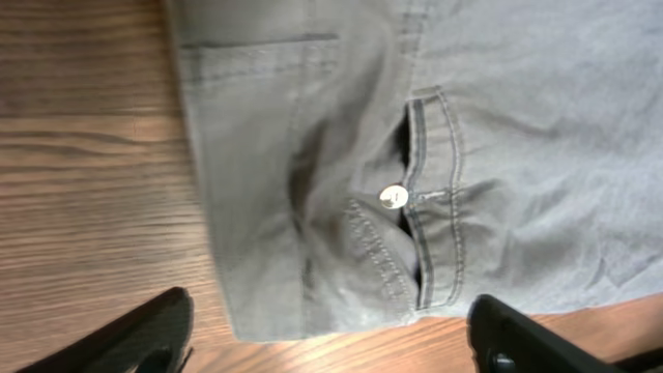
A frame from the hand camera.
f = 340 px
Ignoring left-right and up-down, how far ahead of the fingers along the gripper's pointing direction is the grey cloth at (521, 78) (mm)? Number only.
110
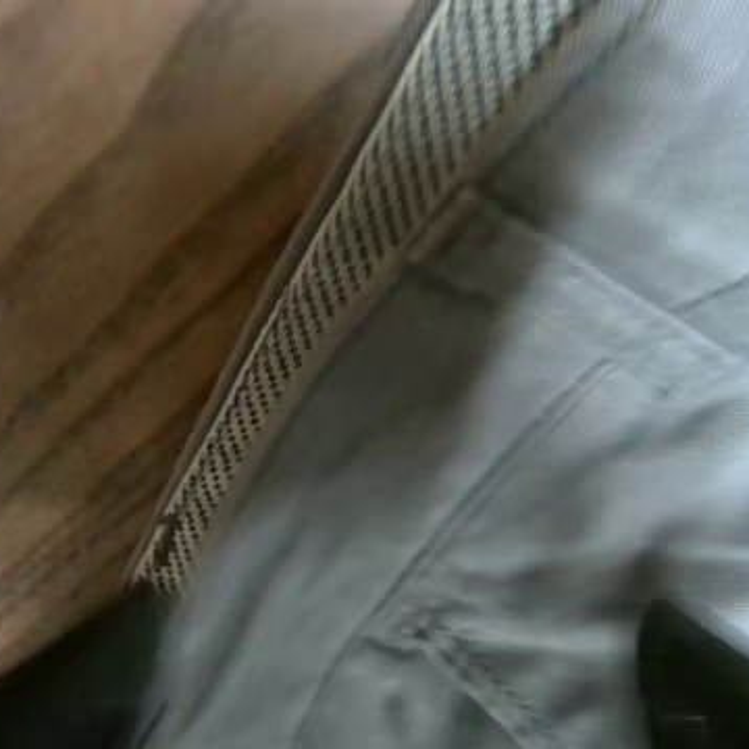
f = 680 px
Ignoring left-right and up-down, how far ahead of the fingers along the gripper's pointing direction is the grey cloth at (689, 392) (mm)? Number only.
25
